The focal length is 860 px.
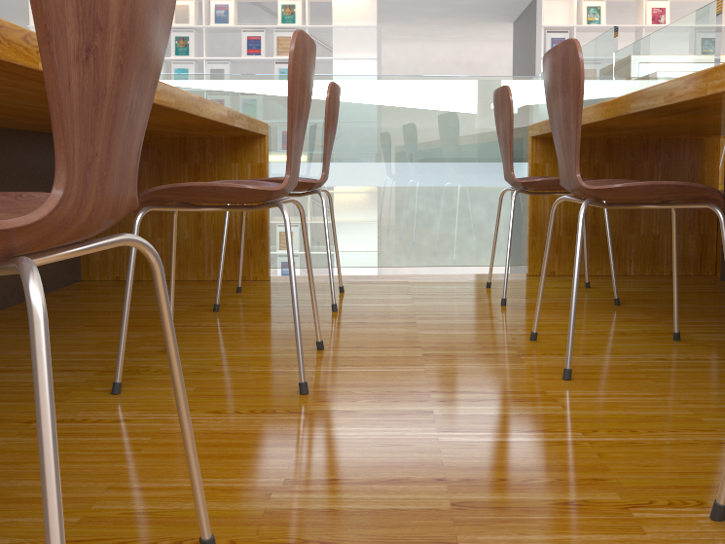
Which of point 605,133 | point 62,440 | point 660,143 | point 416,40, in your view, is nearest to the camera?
point 62,440

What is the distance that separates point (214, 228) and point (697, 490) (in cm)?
246

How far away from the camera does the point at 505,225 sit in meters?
3.51

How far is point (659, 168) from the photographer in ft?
11.2

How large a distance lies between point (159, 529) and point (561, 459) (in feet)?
1.92

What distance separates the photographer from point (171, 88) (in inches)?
72.5

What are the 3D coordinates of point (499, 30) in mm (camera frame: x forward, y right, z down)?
(11801, 1892, -3326)

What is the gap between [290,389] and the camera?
1693 mm

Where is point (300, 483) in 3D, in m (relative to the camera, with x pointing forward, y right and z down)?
(1.19, -0.09, 0.29)

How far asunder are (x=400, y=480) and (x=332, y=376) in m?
0.62

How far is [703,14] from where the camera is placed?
359 cm

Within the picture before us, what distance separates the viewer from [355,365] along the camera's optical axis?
6.23 feet

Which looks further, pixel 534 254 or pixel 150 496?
pixel 534 254

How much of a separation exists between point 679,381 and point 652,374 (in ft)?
0.25

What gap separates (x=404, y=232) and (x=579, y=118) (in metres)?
1.77

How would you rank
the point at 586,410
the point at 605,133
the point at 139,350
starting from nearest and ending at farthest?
the point at 586,410, the point at 139,350, the point at 605,133

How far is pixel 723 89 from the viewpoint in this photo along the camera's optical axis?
144 cm

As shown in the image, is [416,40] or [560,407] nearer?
[560,407]

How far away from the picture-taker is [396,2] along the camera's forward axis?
32.3ft

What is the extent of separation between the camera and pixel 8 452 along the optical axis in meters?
1.33

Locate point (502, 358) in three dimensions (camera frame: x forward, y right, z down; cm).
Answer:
(196, 32, 20)

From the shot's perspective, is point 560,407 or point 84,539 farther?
point 560,407

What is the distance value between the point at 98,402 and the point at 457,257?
2115 mm
